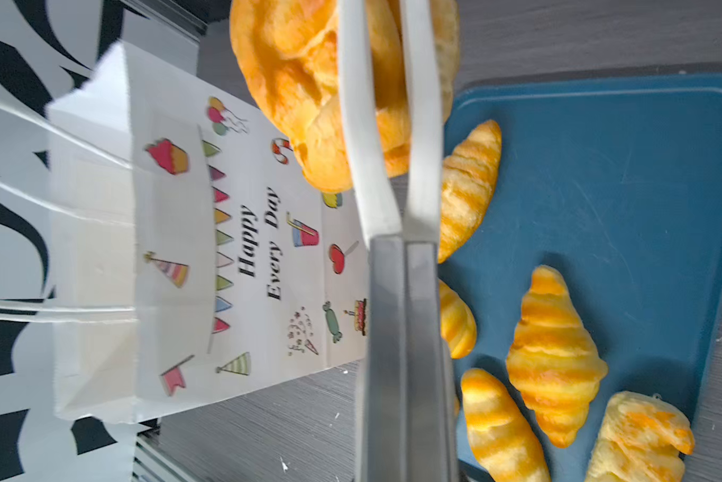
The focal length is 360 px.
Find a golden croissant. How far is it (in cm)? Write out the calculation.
Location: (557, 368)
Endpoints: (510, 378), (590, 337)
Span in pixels = sqrt((590 - 510)^2 + (378 - 337)^2) = 90 px
True span ≈ 7.7 cm
Depth = focal length * true span / span in pixels = 360 * 7.7 / 90 = 30.8 cm
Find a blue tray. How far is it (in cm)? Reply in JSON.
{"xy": [618, 203], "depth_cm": 32.0}
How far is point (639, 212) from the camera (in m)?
0.313
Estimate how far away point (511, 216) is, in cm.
36.4
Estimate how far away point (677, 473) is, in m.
0.268
